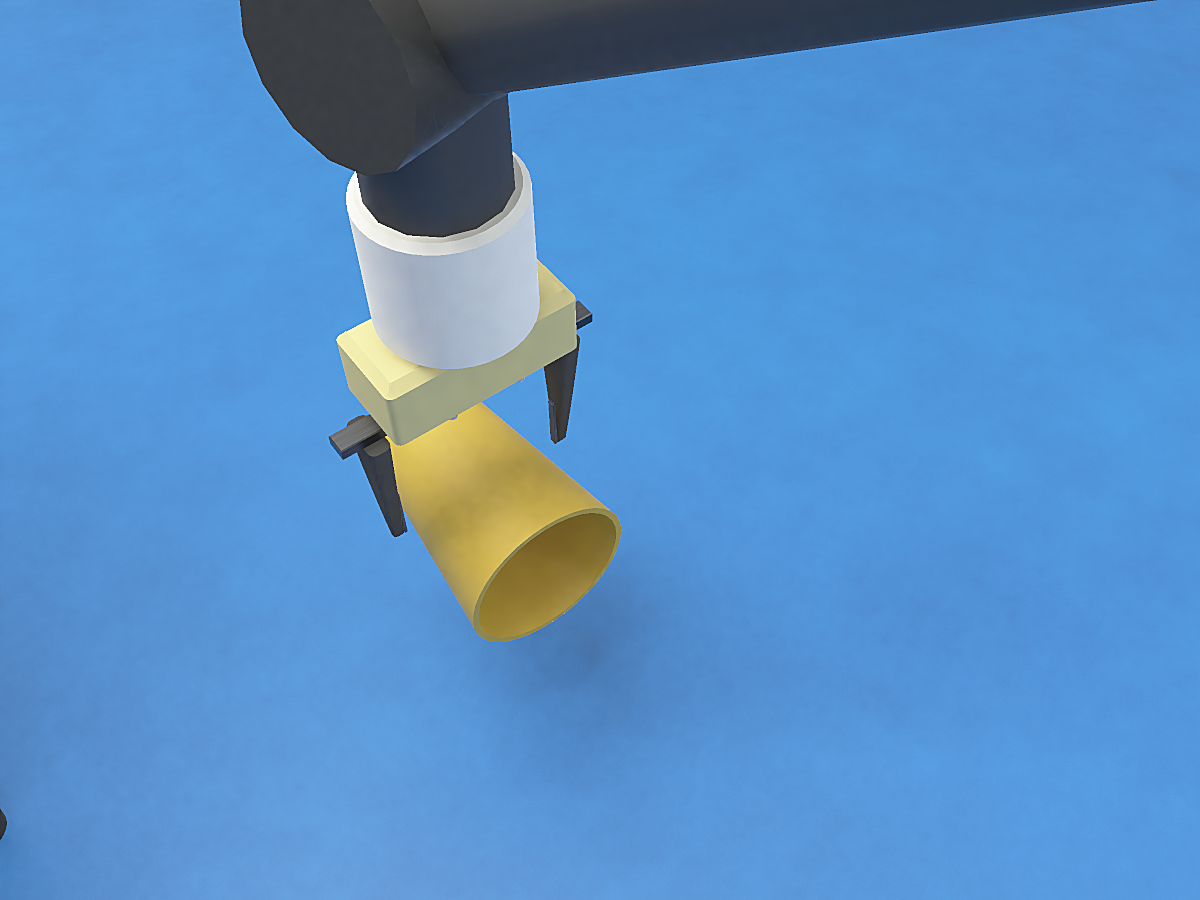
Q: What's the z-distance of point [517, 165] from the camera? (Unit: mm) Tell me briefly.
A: Point [517, 165] has a depth from the camera of 464 mm.
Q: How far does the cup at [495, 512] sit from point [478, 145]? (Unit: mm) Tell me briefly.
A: The segment joining point [478, 145] and the cup at [495, 512] has a length of 195 mm.
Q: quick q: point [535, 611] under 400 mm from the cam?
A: no
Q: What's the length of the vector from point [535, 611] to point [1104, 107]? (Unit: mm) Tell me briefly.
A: The vector from point [535, 611] to point [1104, 107] has a length of 744 mm.
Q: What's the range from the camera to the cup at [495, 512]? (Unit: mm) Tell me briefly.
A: Along the camera's viewing axis, the cup at [495, 512] is 565 mm out.
